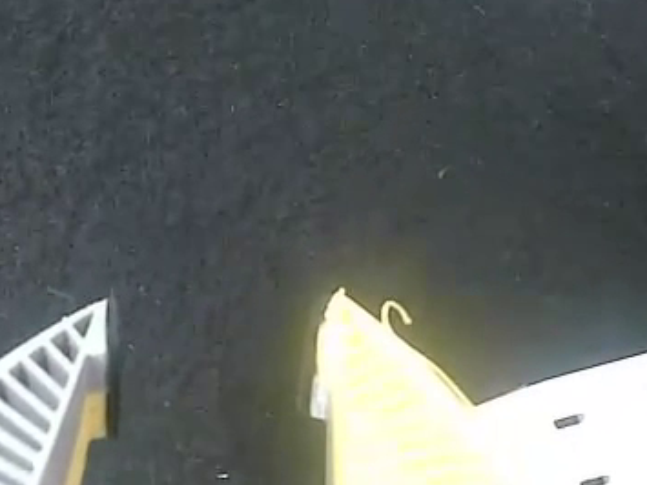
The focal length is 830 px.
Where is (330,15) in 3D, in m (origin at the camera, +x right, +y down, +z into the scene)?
(0.002, -0.061, 0.222)

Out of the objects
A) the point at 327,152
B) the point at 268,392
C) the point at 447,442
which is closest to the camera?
the point at 447,442

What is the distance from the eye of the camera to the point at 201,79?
0.211 metres

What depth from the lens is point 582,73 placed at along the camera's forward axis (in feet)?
0.736

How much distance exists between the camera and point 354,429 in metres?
0.091

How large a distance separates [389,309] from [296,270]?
0.075 ft

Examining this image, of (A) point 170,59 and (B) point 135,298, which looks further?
(A) point 170,59

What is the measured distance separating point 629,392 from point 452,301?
0.040 metres

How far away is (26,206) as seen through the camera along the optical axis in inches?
7.61

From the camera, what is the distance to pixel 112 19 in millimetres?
214

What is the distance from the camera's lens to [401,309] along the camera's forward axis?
0.646 ft

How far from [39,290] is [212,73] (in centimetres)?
7.1

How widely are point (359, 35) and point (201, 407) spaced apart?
10.5 centimetres

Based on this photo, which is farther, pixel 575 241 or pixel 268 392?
pixel 575 241

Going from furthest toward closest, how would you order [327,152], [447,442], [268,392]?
[327,152] → [268,392] → [447,442]

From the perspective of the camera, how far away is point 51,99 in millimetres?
204

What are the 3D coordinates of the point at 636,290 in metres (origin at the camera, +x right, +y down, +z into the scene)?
(0.072, 0.011, 0.206)

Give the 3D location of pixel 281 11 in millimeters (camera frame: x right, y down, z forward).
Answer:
(-11, -62, 221)

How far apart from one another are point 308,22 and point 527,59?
0.057m

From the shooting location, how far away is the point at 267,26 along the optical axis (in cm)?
21.9

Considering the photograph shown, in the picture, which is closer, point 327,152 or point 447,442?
point 447,442

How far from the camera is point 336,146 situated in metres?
0.209
